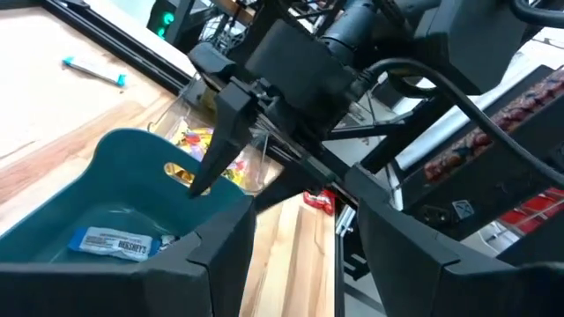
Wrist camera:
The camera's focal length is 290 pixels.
What is the distance that the fingertips are from the blue packet located at 102,241?
(a) 0.31 metres
(b) 0.67 metres
-> (a)
